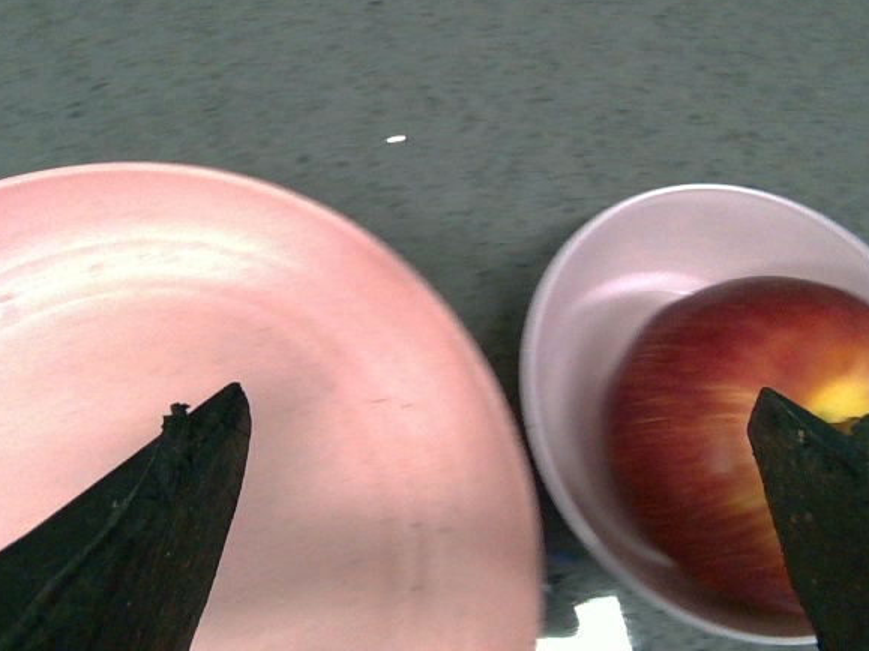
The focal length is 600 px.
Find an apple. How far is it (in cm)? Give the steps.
Position in the image: (805, 339)
Endpoints: (672, 559), (822, 285)
Size in the image = √((822 − 672)² + (559 − 285)²) = 312 px
Real size ≈ 7.5 cm
Distance = focal length × real size / size in the image = 600 × 7.5 / 312 = 14.4 cm
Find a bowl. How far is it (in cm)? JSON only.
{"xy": [671, 242], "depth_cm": 19.5}
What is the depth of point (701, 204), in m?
0.190
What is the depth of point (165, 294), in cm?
18.5
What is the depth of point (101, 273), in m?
0.182
